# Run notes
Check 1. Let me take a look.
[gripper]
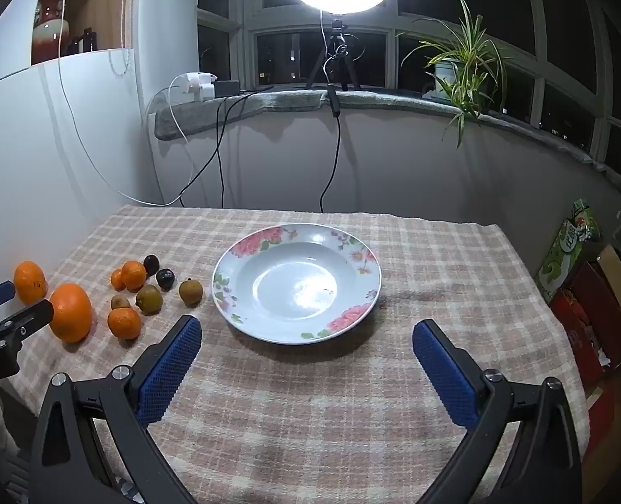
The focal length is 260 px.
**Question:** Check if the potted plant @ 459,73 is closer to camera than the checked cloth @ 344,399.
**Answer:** No.

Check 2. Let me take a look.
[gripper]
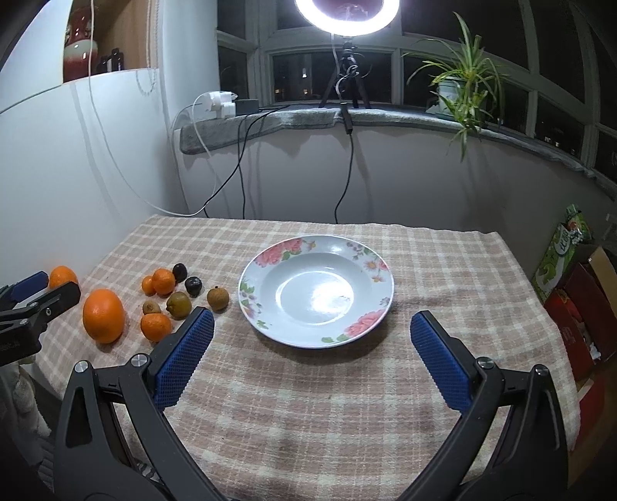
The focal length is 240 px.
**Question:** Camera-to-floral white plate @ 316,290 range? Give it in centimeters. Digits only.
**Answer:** 28.9

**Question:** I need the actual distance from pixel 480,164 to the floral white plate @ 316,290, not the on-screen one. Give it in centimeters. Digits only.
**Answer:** 48.8

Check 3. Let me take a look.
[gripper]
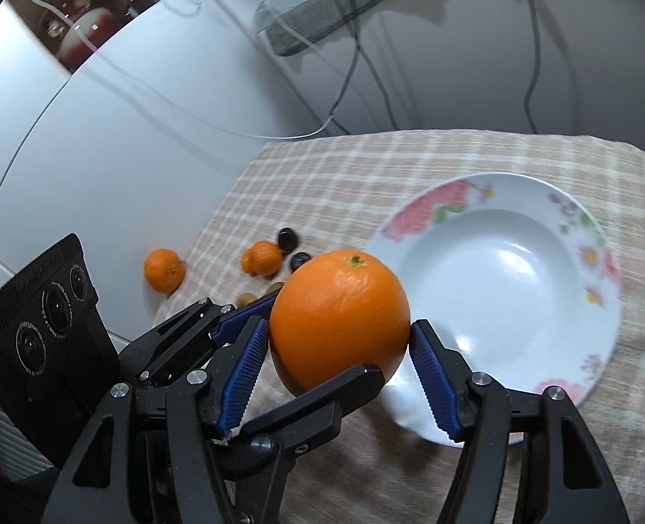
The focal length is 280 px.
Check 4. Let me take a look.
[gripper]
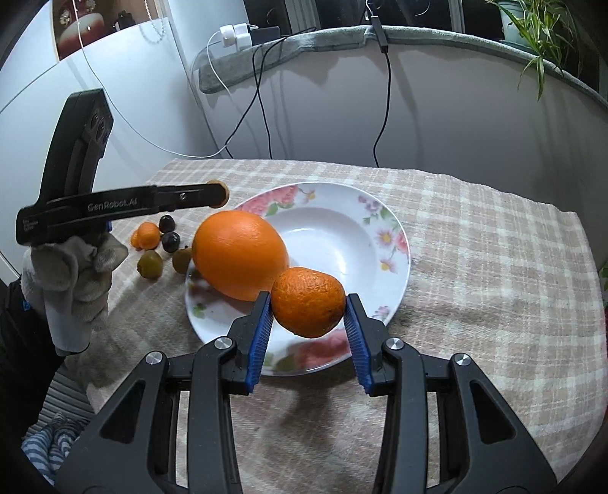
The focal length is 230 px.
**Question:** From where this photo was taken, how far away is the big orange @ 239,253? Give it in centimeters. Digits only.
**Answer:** 14.6

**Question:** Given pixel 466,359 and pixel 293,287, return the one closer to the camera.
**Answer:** pixel 466,359

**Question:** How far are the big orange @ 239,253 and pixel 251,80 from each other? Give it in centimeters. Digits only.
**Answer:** 45.0

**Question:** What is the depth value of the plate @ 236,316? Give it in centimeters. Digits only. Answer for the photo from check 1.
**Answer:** 22.3

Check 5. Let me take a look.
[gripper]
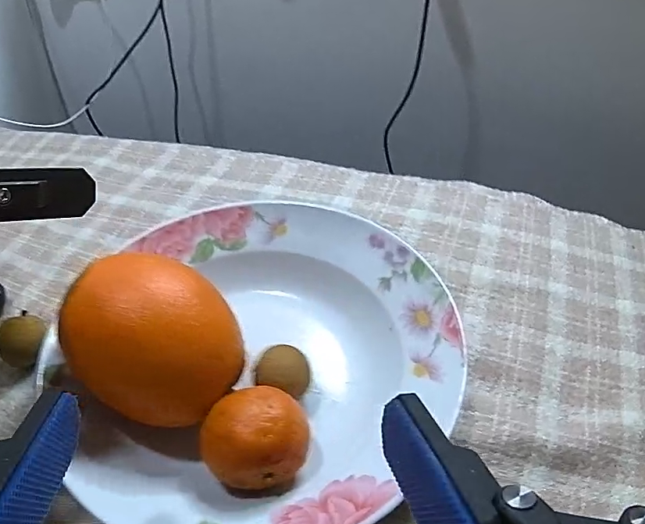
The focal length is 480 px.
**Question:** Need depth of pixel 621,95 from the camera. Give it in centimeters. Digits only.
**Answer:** 36.1

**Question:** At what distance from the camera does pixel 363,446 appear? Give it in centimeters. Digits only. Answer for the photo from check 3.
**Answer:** 15.7

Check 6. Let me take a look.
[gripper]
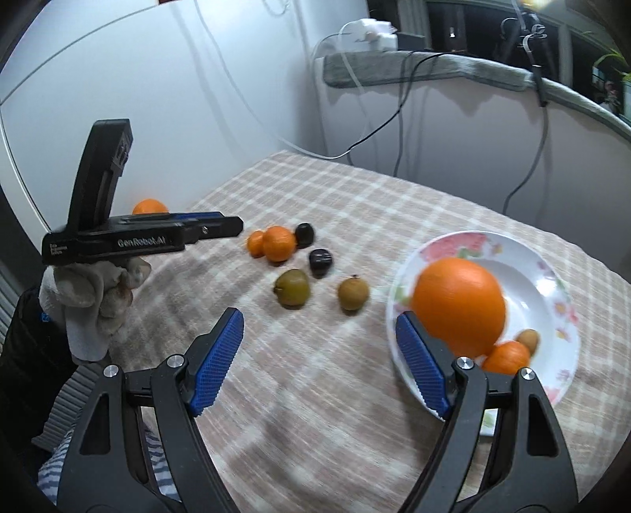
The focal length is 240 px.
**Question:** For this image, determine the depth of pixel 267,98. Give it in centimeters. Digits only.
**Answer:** 43.1

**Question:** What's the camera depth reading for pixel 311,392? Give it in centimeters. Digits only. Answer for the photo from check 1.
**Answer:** 18.8

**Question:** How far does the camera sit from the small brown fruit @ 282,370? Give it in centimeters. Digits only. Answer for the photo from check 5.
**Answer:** 18.6

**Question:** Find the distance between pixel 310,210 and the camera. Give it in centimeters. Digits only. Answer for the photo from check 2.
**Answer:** 60.2

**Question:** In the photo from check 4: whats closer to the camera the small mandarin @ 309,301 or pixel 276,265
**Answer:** small mandarin @ 309,301

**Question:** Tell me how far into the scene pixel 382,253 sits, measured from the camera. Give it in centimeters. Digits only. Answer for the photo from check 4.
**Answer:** 16.9

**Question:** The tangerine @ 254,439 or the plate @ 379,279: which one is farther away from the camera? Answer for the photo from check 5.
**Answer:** plate

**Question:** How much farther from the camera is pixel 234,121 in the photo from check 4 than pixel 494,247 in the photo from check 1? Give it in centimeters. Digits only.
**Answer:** 17.9

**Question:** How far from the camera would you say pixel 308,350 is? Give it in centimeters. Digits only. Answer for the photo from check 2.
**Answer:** 22.4

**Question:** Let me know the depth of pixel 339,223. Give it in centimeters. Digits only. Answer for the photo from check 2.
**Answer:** 60.7

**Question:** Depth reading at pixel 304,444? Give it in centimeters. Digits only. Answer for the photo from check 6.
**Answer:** 12.7

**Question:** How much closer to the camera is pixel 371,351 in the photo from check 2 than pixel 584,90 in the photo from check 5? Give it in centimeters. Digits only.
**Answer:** 15.7

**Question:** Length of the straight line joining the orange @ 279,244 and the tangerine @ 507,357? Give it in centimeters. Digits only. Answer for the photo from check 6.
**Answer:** 22.4

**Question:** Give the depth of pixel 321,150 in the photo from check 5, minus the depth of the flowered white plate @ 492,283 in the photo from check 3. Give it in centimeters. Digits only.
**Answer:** 35.9

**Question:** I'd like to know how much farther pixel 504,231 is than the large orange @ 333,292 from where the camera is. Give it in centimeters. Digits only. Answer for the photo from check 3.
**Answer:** 6.5

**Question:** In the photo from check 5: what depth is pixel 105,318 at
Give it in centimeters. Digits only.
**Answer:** 15.3

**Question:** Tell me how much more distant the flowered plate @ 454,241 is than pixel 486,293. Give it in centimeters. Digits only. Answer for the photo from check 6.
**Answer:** 8.2

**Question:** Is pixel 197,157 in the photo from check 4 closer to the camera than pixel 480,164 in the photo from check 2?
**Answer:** No.

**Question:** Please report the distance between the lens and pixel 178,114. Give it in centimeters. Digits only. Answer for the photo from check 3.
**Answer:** 39.3

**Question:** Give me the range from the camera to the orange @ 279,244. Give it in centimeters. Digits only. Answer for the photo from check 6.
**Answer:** 24.6

